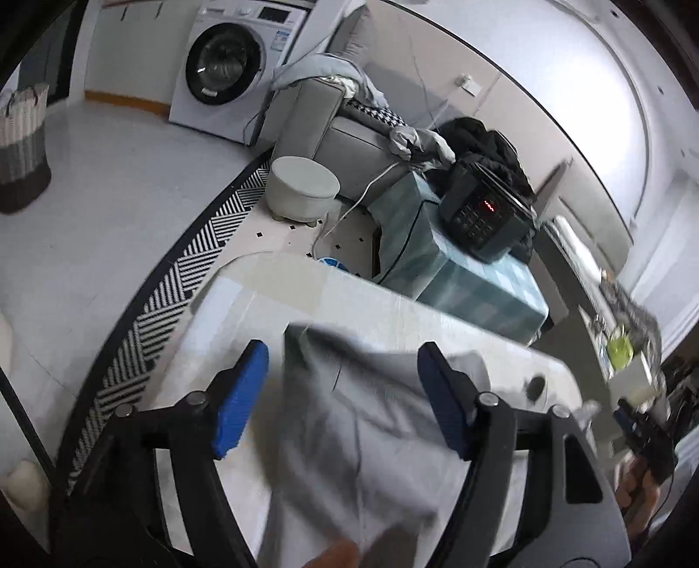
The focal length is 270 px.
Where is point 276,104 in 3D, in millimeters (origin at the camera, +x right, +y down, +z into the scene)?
(-318, -837, 1103)

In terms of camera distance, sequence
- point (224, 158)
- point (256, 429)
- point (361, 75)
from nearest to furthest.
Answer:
point (256, 429) < point (361, 75) < point (224, 158)

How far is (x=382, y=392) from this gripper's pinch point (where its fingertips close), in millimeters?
116

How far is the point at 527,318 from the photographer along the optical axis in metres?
0.73

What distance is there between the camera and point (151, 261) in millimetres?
707

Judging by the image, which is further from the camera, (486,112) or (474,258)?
(486,112)

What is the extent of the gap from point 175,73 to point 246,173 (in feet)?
3.13

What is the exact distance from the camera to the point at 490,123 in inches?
60.59

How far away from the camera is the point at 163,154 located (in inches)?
41.87

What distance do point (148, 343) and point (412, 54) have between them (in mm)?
1986

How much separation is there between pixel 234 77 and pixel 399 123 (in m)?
0.89

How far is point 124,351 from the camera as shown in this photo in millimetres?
502

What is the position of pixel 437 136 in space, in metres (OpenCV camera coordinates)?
(0.421, -0.599, 1.003)

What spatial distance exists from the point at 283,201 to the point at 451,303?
2.173 feet

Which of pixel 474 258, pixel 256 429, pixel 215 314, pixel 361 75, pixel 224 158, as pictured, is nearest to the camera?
pixel 256 429

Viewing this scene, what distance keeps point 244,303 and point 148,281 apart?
65.4cm

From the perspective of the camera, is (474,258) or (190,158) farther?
(190,158)

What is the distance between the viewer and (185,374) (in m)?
0.16

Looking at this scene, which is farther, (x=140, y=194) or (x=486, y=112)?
(x=486, y=112)

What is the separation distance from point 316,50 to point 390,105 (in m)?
0.63

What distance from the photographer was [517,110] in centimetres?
141.3

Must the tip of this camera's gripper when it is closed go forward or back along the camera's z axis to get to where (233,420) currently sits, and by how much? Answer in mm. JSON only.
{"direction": "back", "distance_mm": 60}

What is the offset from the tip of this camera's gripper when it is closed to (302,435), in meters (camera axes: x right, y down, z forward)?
(-0.027, 0.080, 0.034)

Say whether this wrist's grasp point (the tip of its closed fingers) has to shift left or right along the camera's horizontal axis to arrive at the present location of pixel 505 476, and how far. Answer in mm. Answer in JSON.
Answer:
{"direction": "right", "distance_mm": 39}

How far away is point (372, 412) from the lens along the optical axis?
0.20 m

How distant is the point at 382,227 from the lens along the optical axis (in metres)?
1.06

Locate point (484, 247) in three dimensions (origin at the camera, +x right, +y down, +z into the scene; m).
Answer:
(0.374, -0.068, 0.624)
